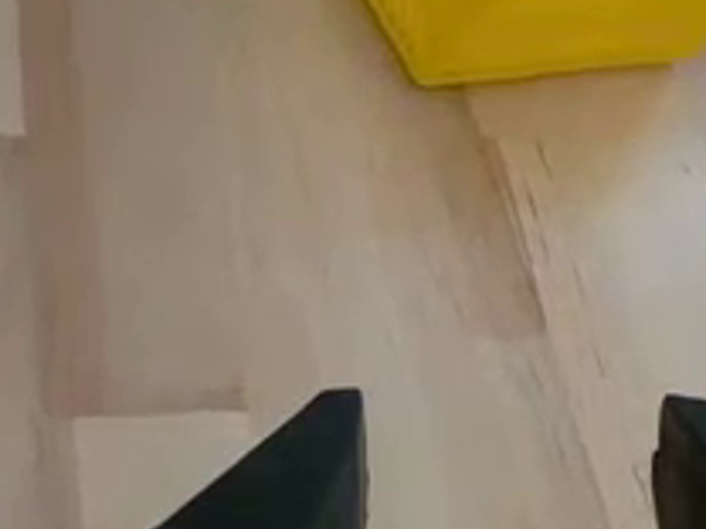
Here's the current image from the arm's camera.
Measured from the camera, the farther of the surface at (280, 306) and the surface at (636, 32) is the surface at (636, 32).
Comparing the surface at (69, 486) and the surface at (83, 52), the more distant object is the surface at (83, 52).
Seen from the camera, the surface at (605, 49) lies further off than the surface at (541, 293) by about 0.051 meters.
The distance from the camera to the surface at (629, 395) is 0.310 meters.
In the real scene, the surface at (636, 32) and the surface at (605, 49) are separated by 0.012 meters, point to point.
